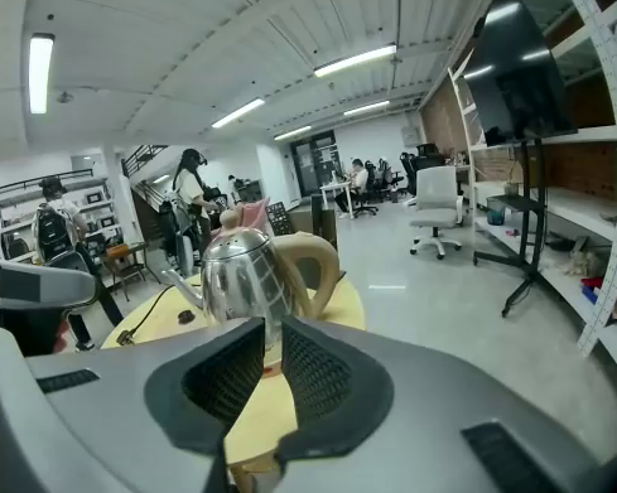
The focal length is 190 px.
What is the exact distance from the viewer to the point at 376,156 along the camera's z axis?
4953mm

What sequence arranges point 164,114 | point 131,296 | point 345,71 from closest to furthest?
point 131,296 < point 164,114 < point 345,71

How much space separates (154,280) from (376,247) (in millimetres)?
3321

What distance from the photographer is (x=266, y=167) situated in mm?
4778

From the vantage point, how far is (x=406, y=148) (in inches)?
192.64

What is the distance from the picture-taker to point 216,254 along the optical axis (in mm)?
215

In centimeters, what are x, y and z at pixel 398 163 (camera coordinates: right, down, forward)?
(261.8, -227.1, 499.0)

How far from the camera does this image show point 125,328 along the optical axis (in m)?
0.324

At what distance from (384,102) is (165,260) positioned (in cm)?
639.1

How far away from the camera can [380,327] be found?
123.1 centimetres

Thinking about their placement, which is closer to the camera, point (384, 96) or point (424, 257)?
point (424, 257)

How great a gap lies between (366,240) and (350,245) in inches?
10.26

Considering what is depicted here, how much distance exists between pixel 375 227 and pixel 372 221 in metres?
0.425

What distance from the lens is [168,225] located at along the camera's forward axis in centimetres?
235.6

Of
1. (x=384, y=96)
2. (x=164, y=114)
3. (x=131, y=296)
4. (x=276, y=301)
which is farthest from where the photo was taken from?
(x=384, y=96)

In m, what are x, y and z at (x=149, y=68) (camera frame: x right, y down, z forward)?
(-1.901, -2.217, 1.218)

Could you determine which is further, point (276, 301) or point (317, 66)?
point (317, 66)

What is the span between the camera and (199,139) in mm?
3961

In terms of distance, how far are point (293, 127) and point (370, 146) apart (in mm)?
2235

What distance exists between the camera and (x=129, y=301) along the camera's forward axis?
1796 mm

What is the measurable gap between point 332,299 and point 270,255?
0.202m

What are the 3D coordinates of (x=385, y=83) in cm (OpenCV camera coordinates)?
(206.3, -381.5, 360.2)

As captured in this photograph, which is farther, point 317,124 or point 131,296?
point 317,124
